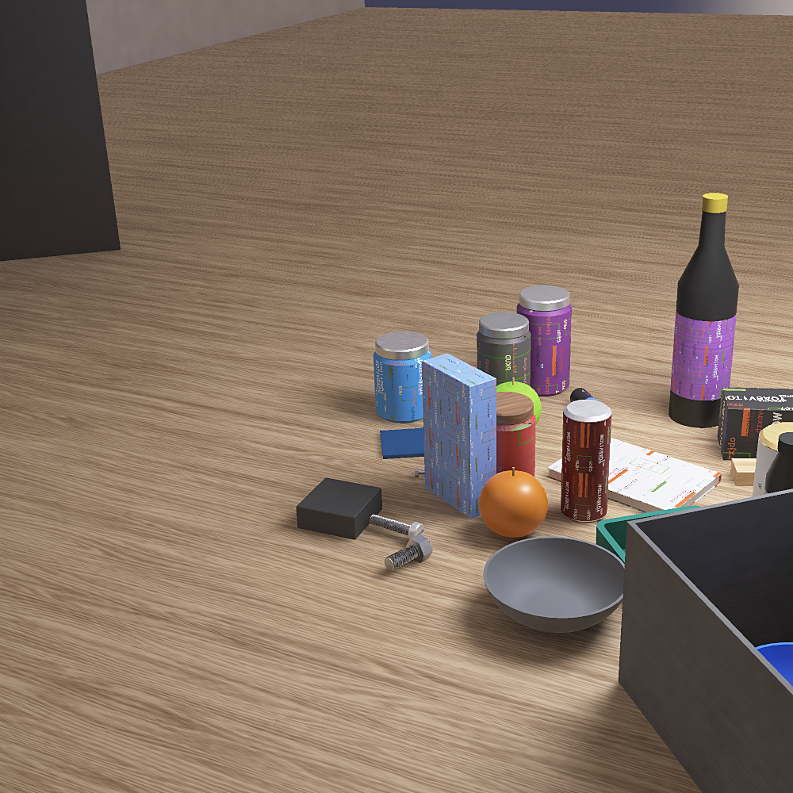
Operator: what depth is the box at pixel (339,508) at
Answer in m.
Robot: 1.31 m.
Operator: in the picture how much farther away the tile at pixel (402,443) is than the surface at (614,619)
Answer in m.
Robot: 0.35 m.
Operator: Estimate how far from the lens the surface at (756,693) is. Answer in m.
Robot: 0.83 m.
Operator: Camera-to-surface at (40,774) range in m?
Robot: 0.98 m.
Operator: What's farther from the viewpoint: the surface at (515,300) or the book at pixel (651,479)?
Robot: The surface at (515,300).
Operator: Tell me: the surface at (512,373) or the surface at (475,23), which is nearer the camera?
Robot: The surface at (512,373).
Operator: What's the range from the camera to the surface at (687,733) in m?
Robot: 0.94 m.
